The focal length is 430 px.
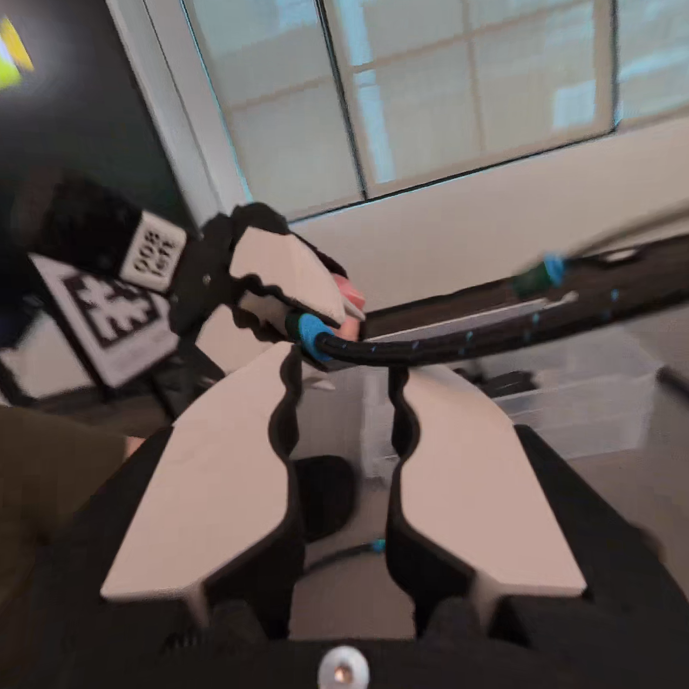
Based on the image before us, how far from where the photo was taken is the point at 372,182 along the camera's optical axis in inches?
111.21

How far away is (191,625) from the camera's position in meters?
0.061

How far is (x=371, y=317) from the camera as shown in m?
3.063

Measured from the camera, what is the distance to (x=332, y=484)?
491 mm

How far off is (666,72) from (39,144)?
3168 millimetres

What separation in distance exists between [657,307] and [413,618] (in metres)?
0.349

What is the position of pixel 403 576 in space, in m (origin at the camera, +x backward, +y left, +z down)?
(-0.073, -0.010, 0.041)

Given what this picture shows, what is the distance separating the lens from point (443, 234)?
2876 mm

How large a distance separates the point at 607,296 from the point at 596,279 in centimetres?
206.6

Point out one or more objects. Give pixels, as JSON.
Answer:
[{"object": "clear plastic bin", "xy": [572, 392]}, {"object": "cable", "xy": [505, 331]}]

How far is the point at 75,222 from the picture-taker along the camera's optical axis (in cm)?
21.5

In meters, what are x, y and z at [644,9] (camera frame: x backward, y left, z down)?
(-2.489, -1.638, -1.809)

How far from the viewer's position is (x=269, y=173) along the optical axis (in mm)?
2807

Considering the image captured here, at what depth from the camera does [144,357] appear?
3.005 ft
